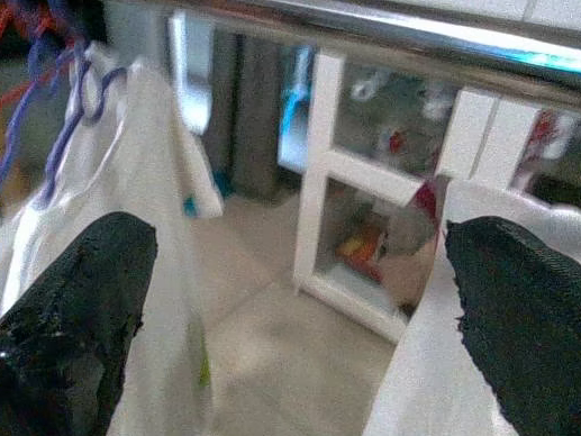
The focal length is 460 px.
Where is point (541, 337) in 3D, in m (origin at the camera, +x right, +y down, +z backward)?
(0.040, 0.019, -0.075)

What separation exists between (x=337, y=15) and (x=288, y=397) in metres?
0.989

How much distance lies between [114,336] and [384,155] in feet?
3.552

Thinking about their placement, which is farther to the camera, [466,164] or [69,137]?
[466,164]

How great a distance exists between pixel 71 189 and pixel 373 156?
927 mm

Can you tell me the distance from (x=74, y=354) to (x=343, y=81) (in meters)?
0.923

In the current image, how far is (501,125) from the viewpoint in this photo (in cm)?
76.5

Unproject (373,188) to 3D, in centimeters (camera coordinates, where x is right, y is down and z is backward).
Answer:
(17.4, -6.3, -97.1)

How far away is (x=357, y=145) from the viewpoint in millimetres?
1072

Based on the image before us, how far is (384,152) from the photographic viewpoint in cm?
111.2

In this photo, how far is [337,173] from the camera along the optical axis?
39.65 inches

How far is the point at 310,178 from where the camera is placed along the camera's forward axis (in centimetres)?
105.8

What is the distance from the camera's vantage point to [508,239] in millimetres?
87

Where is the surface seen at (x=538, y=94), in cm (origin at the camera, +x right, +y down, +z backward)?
(7.4, -3.7, -13.7)

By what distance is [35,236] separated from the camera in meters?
0.252

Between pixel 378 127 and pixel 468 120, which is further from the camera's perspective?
pixel 378 127

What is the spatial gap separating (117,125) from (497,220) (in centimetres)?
29.8

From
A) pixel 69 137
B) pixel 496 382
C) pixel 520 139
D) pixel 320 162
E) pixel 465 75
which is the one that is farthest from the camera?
pixel 320 162

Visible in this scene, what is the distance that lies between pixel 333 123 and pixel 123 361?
91.4 cm

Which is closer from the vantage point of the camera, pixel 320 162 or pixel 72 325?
pixel 72 325

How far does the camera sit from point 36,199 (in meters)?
0.268

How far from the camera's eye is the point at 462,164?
835 mm

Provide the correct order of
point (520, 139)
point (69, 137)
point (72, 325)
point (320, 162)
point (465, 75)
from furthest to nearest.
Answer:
point (320, 162)
point (520, 139)
point (69, 137)
point (465, 75)
point (72, 325)
